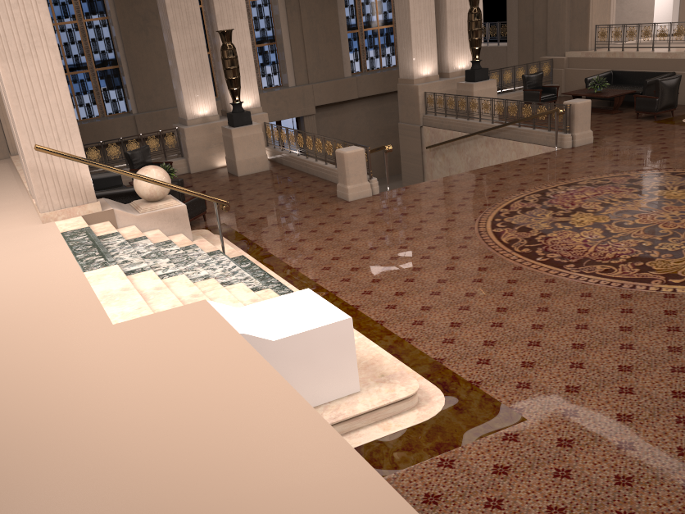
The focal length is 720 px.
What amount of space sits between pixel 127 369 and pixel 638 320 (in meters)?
4.72

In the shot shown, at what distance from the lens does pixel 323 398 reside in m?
5.68

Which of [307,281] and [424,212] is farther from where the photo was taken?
[424,212]

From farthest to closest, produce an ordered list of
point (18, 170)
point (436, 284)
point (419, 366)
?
1. point (18, 170)
2. point (436, 284)
3. point (419, 366)

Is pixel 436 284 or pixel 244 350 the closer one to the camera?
pixel 244 350

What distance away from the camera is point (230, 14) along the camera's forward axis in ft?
52.2

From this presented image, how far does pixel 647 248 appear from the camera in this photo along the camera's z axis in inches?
340

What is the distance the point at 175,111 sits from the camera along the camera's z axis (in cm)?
2216

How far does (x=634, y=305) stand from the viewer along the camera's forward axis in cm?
719

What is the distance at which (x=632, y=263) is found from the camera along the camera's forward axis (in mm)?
8260

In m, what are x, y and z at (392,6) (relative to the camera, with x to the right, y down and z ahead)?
(1.70, -8.45, 25.67)

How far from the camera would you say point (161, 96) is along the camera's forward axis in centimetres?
2220

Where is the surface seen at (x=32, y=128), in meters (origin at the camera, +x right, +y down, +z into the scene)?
(-3.71, -1.53, 8.73)

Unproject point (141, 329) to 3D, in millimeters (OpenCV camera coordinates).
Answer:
(-1536, 549, 5445)

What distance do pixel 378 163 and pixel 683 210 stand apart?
17167 mm

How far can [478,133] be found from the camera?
52.6 feet

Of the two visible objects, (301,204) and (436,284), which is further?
(301,204)

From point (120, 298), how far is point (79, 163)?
11.7 feet

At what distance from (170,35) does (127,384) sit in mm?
12388

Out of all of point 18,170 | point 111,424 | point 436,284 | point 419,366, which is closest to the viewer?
point 111,424

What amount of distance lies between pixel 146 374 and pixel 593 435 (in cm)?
320

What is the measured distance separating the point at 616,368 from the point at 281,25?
19.7 metres

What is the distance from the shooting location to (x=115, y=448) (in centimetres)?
387
